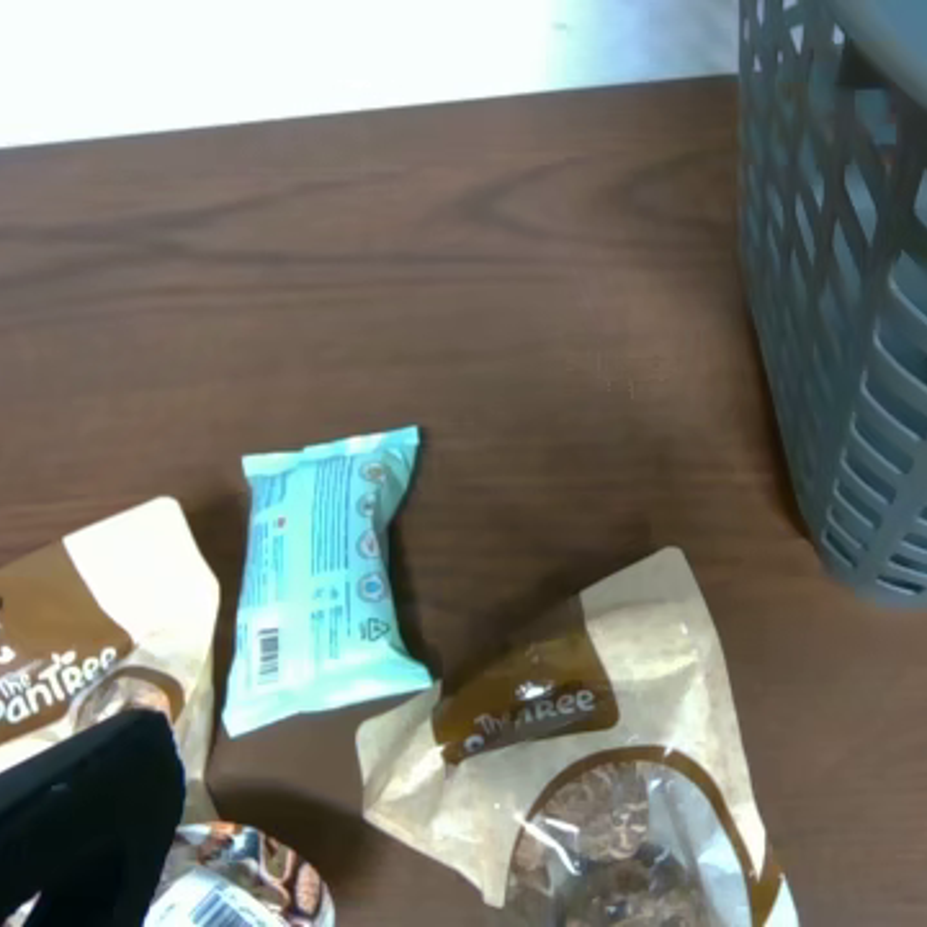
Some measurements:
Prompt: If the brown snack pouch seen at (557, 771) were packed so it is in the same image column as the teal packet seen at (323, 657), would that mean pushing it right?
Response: no

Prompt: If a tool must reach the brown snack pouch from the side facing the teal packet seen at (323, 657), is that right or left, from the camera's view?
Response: left

